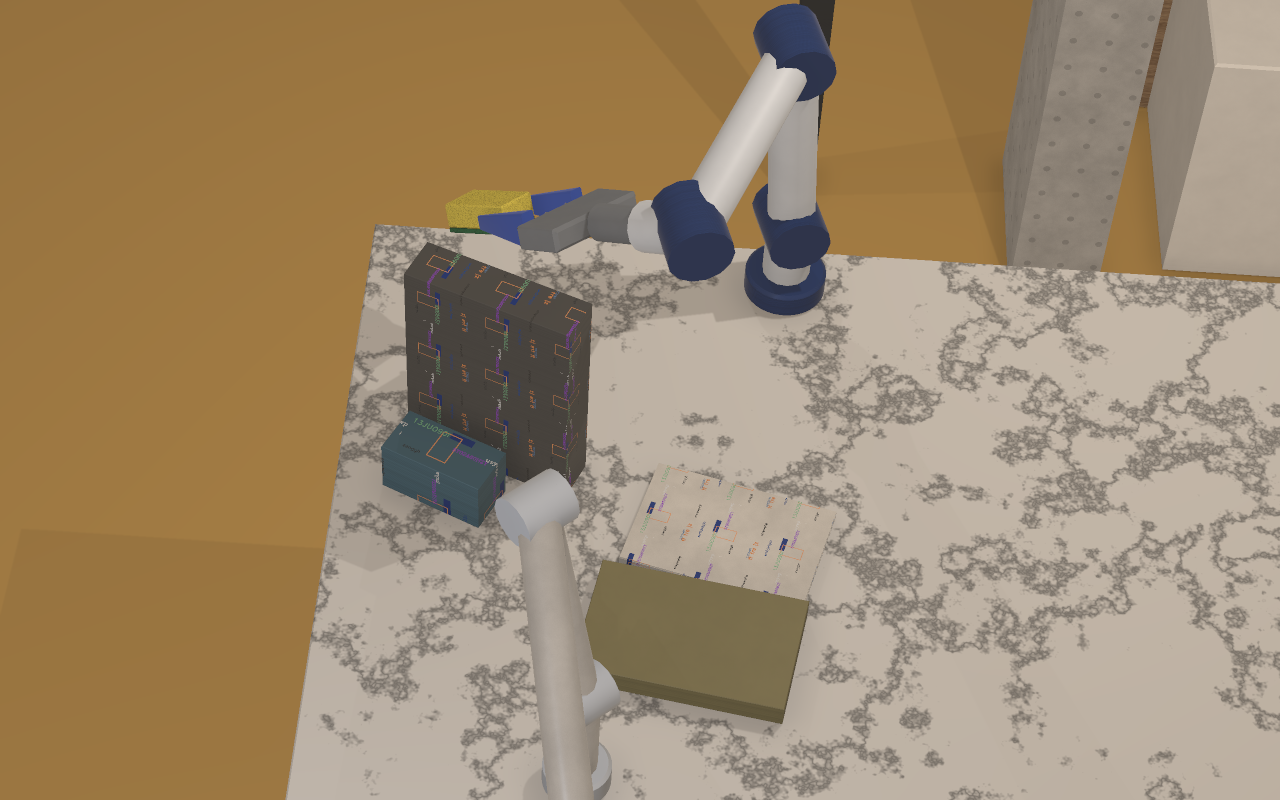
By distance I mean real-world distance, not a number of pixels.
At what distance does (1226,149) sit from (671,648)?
157.8cm

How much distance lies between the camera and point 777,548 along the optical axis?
330.0cm

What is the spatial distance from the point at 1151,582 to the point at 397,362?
0.930 m

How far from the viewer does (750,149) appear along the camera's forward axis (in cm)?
318.9

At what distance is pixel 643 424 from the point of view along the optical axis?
11.243 ft

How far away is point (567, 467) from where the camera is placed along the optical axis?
331.1 centimetres

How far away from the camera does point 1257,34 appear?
4.262 meters

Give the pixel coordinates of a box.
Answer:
(443, 468)

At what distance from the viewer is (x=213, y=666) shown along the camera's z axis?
397.8cm

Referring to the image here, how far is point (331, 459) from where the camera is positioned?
4.227 m

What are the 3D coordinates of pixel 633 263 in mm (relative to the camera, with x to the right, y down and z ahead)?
(-8, -170, 3598)

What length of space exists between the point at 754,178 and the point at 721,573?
1.481m

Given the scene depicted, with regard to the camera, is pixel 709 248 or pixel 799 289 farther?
pixel 799 289

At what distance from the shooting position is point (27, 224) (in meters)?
4.512

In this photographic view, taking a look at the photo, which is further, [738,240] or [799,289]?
[738,240]

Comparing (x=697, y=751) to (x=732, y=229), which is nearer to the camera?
(x=697, y=751)

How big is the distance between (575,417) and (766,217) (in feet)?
1.272

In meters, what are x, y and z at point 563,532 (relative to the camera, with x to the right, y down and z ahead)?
(-0.076, 0.131, 2.848)
